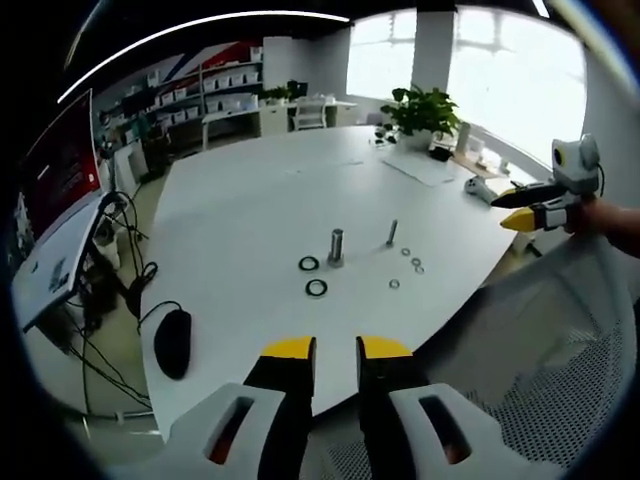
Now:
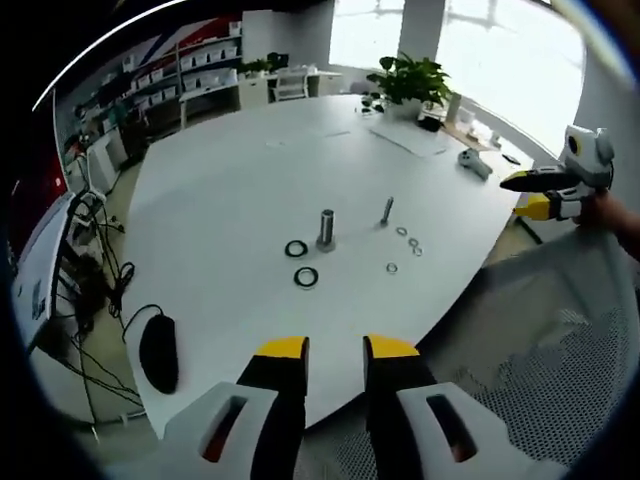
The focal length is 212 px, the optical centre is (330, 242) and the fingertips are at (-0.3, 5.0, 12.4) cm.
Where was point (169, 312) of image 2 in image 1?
[186, 308]
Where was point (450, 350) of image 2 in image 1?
[450, 360]
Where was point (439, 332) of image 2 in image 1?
[438, 342]
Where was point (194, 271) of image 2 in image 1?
[213, 276]
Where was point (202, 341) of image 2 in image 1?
[215, 336]
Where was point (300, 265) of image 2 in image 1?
[312, 277]
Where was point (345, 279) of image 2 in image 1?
[352, 292]
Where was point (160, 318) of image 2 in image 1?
[178, 313]
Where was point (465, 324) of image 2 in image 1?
[463, 336]
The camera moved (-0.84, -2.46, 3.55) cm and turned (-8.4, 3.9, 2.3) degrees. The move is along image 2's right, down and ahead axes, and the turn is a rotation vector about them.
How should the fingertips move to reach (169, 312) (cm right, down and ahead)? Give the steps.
In image 1: (186, 308)
Lens distortion: significant, but it mostly cancels in the depth
Without the rotation = (186, 308) rotated by (8.4, -3.9, -2.3) degrees = (172, 284)
Shift in y = 284 - 312 = -28 px
Pixels from centre = 284 - 242 = 42 px
Depth = (focal length * move down - pixels from centre * move ahead) / shift = (212 * (-2.46) - 42 * 3.55) / (-28) = (-521.52 - 149.1) / (-28) = -670.62 / (-28) = 24.0 cm
Right of the camera: about -24.8 cm
Down from the camera: about 10.8 cm
Offset = (right, down, depth) - fingertips = (-24.8, 10.8, 24.0) - (-0.3, 5.0, 12.4) = (-24.5, 5.8, 11.6) cm
Is that point where the fingertips would close? no
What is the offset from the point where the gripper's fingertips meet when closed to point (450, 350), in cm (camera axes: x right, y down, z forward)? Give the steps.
In image 1: (450, 360)
Lens distortion: significant, but it mostly cancels in the depth
Without the rotation = (450, 360) rotated by (8.4, -3.9, -2.3) degrees = (428, 315)
Shift in y = 315 - 350 = -35 px
Pixels from centre = 315 - 242 = 73 px
Depth = (focal length * move down - pixels from centre * move ahead) / shift = (212 * (-2.46) - 73 * 3.55) / (-35) = (-521.52 - 259.15) / (-35) = -780.67 / (-35) = 22.3 cm
Right of the camera: about 16.1 cm
Down from the camera: about 14.6 cm
Offset = (right, down, depth) - fingertips = (16.1, 14.6, 22.3) - (-0.3, 5.0, 12.4) = (16.4, 9.6, 9.9) cm
Is that point where the fingertips would close? no
